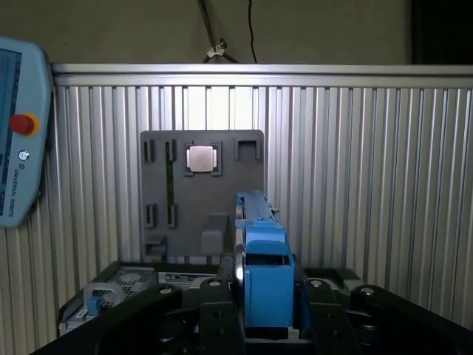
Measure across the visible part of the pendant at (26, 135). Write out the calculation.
Actual span ≈ 27.6 cm
Edges: (26, 42), (26, 217)
Span in the image = 217 − 42 = 175 px
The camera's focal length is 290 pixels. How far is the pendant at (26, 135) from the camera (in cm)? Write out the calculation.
Depth = focal length × actual span / span in the image = 290 × 27.6 / 175 = 45.7 cm
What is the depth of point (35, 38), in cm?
121.9
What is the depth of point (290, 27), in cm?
116.3
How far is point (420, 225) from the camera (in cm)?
50.0
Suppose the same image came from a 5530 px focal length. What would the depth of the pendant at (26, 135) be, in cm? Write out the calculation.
Depth = focal length × actual span / span in the image = 5530 × 27.6 / 175 = 872.2 cm
